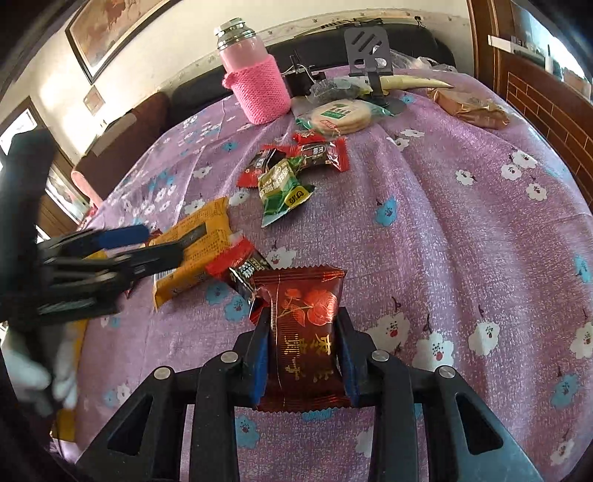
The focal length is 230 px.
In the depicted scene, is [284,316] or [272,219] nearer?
[284,316]

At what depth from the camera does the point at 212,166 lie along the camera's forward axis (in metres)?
0.269

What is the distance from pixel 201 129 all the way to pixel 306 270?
0.468m

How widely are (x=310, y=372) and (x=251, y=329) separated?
0.195ft

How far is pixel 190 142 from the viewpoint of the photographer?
0.394 meters

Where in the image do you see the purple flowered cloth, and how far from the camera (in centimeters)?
[463,230], 12.6 centimeters

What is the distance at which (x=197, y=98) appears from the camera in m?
1.142

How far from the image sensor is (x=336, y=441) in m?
0.088

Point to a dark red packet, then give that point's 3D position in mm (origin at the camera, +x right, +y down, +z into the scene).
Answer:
[308, 297], at (3, 20, 109)

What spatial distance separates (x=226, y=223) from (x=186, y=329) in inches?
3.65

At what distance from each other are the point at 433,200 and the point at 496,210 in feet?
0.176

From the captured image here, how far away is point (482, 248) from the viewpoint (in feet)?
0.373

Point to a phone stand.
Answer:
(367, 48)

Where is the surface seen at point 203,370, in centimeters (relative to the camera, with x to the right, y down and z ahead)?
(-3.5, 4.1, 6.9)

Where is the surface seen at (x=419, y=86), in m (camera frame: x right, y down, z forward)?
(0.186, -0.268, 0.254)

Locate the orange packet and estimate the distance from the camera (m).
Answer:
(200, 245), 0.169 m

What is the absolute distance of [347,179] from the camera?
183 millimetres

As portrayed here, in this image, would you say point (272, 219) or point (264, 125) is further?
point (264, 125)

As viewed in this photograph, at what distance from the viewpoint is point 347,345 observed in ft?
0.288

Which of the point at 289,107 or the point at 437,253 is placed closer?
the point at 437,253

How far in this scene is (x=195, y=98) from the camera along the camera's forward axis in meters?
1.142
